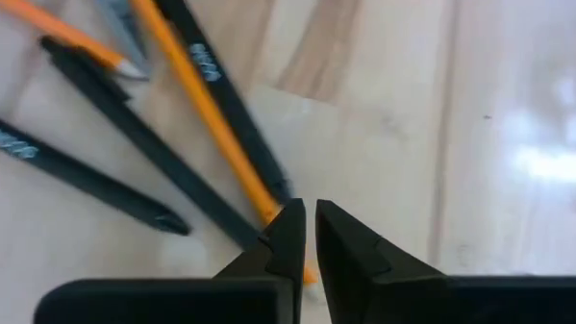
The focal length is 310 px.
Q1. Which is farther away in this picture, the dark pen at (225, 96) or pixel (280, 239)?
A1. The dark pen at (225, 96)

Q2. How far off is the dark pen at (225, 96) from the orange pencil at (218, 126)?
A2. Roughly 1.3 centimeters

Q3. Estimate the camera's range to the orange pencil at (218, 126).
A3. Roughly 12.7 centimeters

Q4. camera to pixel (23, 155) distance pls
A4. Roughly 11.0 centimeters

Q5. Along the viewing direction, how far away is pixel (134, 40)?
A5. Roughly 13.2 centimeters

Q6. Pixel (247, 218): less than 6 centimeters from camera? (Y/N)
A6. N

